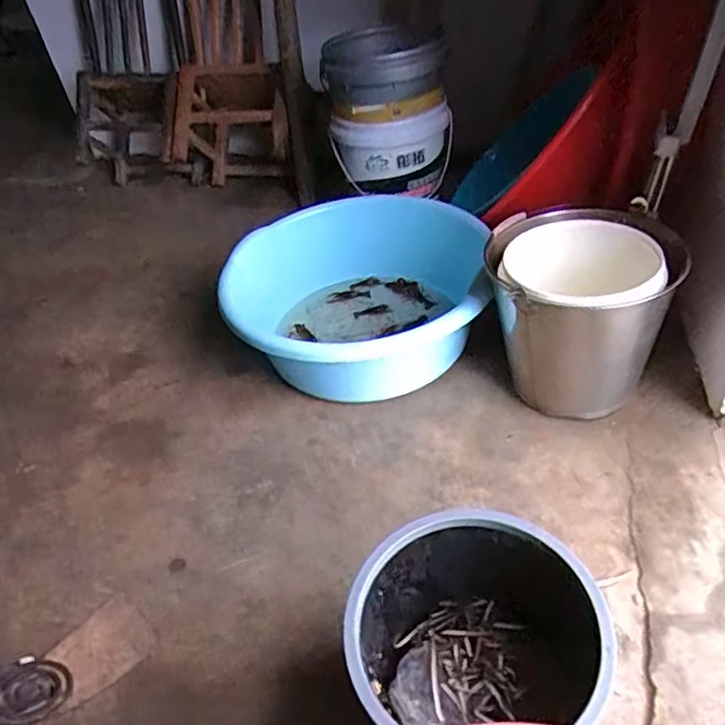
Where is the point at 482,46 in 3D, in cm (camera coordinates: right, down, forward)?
(28.3, -74.6, 141.8)

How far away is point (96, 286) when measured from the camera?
4.850ft

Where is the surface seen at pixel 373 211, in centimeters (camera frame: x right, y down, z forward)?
(2.4, -33.9, 134.7)

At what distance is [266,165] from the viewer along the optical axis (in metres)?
1.810

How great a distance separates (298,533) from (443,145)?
1.030 m

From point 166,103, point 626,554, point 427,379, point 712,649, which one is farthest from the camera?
point 166,103

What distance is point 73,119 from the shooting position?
1.553m

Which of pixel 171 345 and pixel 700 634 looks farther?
pixel 171 345

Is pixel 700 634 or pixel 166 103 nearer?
pixel 700 634

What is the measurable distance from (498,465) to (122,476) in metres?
0.683

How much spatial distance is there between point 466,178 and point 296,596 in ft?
3.728

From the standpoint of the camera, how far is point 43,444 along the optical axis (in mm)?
1180

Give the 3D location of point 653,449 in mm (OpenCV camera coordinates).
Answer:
(493, 148, 1017)

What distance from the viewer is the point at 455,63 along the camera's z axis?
4.655ft

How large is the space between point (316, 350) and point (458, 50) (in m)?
0.856

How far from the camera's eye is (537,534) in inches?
26.00

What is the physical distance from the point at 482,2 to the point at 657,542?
1.186 meters

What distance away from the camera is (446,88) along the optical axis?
4.761 feet

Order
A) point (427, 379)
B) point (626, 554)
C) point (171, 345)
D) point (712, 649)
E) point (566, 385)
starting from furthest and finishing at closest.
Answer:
1. point (171, 345)
2. point (427, 379)
3. point (566, 385)
4. point (626, 554)
5. point (712, 649)

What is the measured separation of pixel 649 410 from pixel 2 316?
1523 mm

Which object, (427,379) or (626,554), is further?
(427,379)

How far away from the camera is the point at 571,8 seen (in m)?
1.391

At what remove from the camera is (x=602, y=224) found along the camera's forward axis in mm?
1071
